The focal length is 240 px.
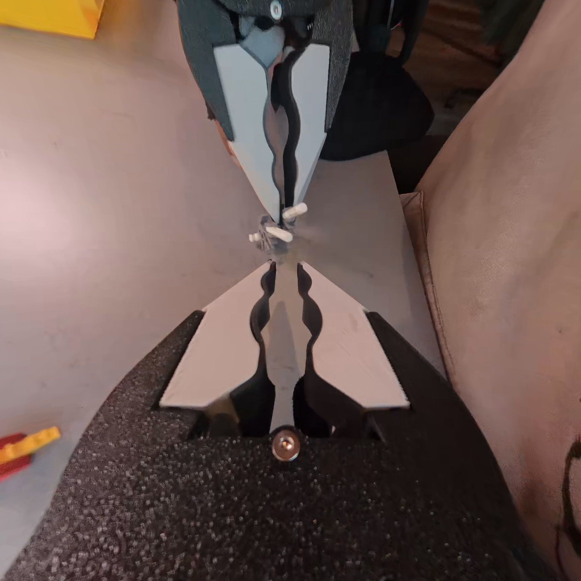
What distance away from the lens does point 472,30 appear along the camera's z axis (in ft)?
5.783

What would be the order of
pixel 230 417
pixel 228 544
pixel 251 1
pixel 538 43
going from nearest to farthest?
1. pixel 228 544
2. pixel 230 417
3. pixel 251 1
4. pixel 538 43

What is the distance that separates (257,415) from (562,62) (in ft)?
0.902

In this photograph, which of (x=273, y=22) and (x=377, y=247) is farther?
(x=377, y=247)

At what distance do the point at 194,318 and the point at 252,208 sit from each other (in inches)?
5.86

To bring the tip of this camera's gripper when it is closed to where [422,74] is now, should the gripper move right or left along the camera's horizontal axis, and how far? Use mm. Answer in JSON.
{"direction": "right", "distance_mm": 814}

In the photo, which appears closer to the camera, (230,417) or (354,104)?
(230,417)

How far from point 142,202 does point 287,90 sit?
141 millimetres

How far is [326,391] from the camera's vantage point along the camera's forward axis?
6.9 centimetres

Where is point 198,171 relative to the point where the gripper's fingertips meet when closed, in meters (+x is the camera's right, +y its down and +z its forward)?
(-0.083, -0.093, 0.067)

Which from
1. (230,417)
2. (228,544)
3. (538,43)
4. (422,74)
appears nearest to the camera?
(228,544)

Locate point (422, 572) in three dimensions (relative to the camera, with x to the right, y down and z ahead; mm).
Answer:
(20, 43, 37)

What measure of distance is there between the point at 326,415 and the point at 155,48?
0.382 m

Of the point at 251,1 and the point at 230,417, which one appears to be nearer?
the point at 230,417

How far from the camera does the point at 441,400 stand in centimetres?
6.5

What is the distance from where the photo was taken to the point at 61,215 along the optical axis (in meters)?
0.186

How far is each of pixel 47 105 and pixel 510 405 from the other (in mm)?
429

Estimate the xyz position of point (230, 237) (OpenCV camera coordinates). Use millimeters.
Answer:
(-50, -44, 204)

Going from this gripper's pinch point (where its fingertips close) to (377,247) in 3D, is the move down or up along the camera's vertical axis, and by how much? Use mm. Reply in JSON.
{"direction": "up", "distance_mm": 26}

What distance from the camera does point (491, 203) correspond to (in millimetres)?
170

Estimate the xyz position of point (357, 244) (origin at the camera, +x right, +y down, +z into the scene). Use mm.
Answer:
(61, -41, 222)

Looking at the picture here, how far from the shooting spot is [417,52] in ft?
5.146

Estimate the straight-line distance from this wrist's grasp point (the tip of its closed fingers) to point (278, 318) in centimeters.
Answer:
5.2

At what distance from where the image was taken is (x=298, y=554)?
0.039 m

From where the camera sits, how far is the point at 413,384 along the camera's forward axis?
69 millimetres

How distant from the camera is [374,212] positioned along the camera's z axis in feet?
0.780
